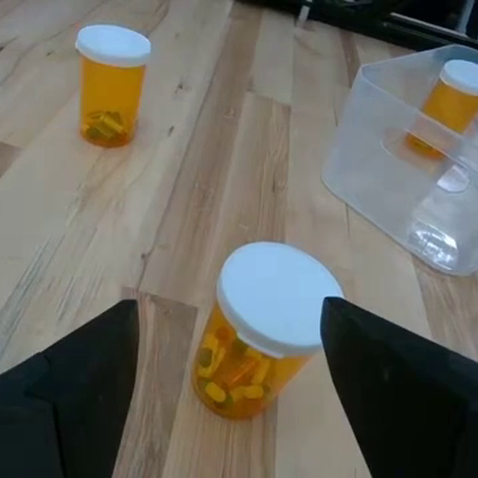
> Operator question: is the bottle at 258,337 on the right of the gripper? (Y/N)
Y.
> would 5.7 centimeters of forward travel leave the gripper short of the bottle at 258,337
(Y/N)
N.
